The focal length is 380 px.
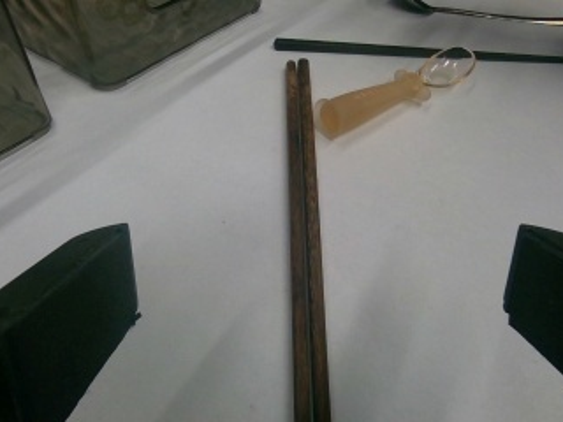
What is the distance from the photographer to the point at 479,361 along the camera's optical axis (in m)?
0.134

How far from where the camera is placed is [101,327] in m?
0.071

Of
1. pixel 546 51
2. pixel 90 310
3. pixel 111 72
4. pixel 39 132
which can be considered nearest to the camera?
pixel 90 310

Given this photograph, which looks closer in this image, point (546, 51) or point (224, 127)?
point (224, 127)

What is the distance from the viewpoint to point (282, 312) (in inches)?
5.39

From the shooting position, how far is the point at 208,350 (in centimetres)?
12.5

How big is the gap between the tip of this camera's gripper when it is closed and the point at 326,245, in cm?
4.6

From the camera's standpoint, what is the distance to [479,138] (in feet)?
0.721

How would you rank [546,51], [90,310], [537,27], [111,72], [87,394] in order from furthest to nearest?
[537,27]
[546,51]
[111,72]
[87,394]
[90,310]

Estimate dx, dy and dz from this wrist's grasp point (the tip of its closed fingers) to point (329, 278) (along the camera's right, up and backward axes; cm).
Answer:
(0.7, -2.0, -3.5)

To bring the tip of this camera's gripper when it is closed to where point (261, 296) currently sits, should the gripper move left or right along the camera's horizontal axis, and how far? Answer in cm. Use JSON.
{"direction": "left", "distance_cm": 1.9}

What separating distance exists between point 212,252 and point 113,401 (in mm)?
59

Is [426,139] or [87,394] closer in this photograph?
[87,394]

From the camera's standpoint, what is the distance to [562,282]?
0.223ft

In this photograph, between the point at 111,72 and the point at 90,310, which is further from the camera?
the point at 111,72

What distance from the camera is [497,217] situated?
0.180 meters

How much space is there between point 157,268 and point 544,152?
0.220 metres

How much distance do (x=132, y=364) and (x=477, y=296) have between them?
13.0cm

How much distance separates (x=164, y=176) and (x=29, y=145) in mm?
64

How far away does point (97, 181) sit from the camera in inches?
6.47

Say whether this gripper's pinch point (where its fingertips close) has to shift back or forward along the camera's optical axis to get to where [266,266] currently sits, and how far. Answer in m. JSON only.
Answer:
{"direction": "forward", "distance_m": 0.036}

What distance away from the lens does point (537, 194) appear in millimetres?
195

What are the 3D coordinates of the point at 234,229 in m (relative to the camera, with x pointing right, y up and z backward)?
(-0.019, -0.008, -0.157)

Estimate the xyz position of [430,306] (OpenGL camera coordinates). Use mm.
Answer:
(57, -37, -145)

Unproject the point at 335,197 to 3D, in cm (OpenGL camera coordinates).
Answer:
(2.5, 0.6, -17.5)

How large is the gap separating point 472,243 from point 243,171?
0.355ft

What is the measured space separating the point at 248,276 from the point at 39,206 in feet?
0.293
